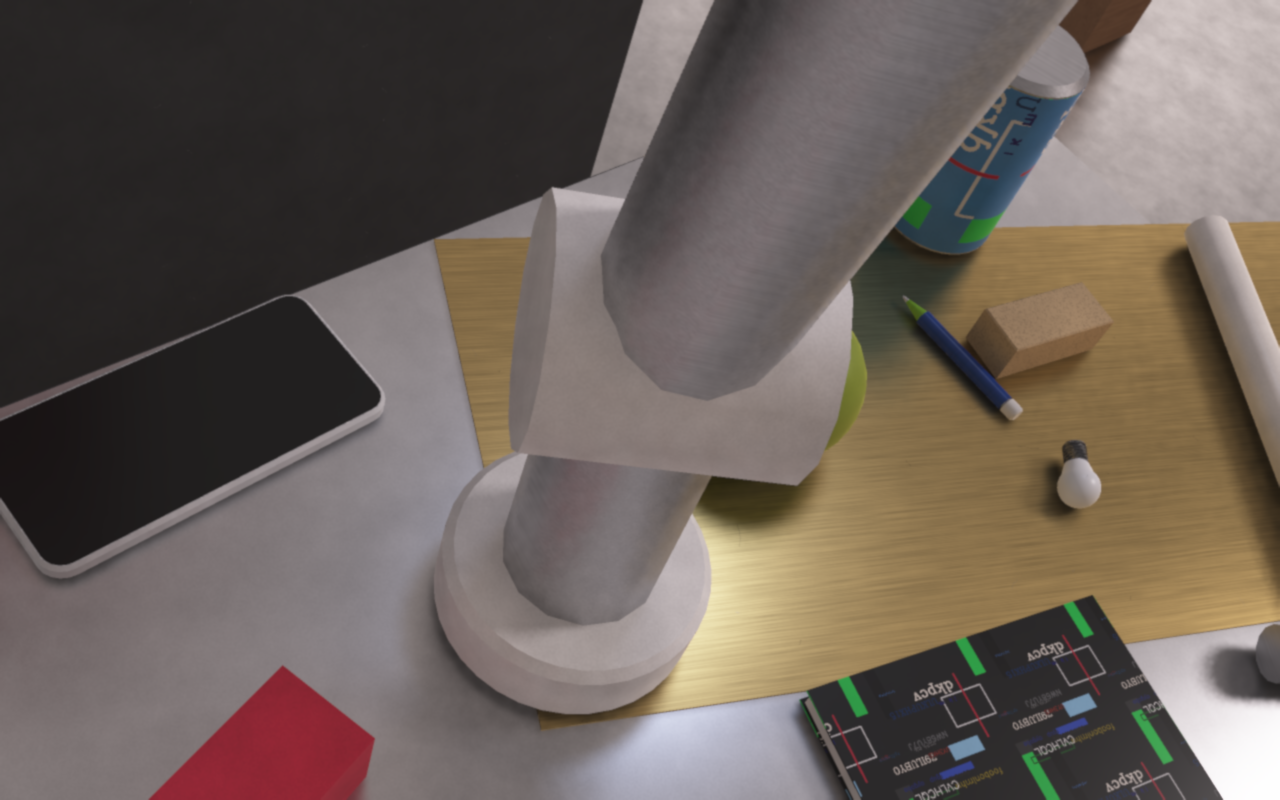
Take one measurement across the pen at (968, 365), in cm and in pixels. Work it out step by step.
True size ≈ 8.7 cm
Edges: (902, 296), (1017, 416)
Size in pixels = √((1017 − 902)² + (416 − 296)²) = 166 px
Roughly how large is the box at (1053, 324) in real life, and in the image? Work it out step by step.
True size ≈ 7.4 cm
Edges: (974, 349), (1102, 309)
Size in pixels = √((1102 − 974)² + (349 − 309)²) = 134 px
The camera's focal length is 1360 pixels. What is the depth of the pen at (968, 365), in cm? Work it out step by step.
Depth = focal length × true size ÷ size in pixels = 1360 × 8.7 ÷ 166 = 71.3 cm
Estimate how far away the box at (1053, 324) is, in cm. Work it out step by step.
Depth = focal length × true size ÷ size in pixels = 1360 × 7.4 ÷ 134 = 75.1 cm
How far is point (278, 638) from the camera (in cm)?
52.8
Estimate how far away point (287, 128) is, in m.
0.952
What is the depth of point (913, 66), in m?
0.256
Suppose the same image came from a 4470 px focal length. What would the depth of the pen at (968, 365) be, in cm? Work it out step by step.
Depth = focal length × true size ÷ size in pixels = 4470 × 8.7 ÷ 166 = 234.3 cm
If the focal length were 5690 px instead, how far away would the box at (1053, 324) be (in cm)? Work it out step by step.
Depth = focal length × true size ÷ size in pixels = 5690 × 7.4 ÷ 134 = 314.2 cm
